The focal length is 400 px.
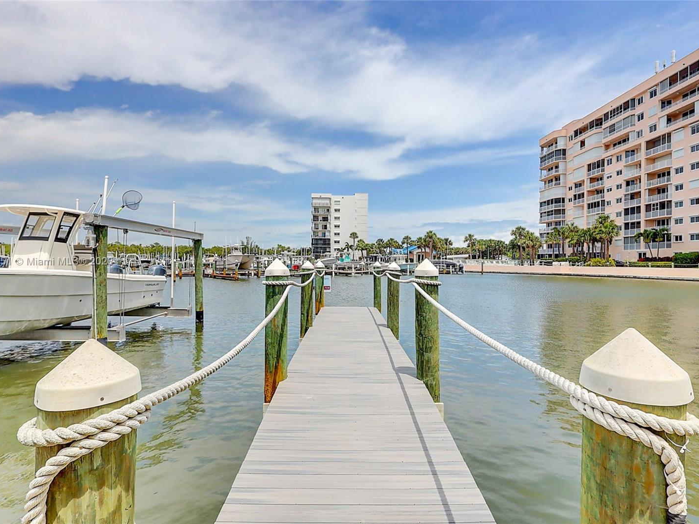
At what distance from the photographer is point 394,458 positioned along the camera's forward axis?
11.0 feet

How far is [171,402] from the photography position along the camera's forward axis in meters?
7.40

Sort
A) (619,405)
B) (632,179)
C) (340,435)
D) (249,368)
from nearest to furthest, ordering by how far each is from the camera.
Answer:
(619,405)
(340,435)
(249,368)
(632,179)

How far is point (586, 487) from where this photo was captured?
1425mm

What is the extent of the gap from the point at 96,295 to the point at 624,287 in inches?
1546

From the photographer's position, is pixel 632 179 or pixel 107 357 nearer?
pixel 107 357

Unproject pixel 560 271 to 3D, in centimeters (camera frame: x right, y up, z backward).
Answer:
(3074, -135, -5807)

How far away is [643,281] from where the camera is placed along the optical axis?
41.2 meters

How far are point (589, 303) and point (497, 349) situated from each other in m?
25.2

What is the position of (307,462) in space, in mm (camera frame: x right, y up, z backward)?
(-351, -1656, -3276)

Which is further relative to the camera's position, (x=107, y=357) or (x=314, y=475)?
(x=314, y=475)

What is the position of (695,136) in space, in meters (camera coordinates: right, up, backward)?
(40.27, 14.61, -46.24)

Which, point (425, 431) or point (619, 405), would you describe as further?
point (425, 431)

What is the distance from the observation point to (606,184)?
200ft

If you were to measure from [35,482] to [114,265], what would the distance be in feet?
48.8

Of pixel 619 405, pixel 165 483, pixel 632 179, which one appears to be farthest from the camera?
pixel 632 179

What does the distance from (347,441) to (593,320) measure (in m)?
17.8

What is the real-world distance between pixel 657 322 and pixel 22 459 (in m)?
20.5

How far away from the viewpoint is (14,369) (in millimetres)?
9591

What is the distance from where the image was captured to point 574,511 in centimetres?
415

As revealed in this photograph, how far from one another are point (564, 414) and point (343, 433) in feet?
15.7

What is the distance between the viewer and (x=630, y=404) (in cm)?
129

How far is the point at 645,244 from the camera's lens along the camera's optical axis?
5383cm
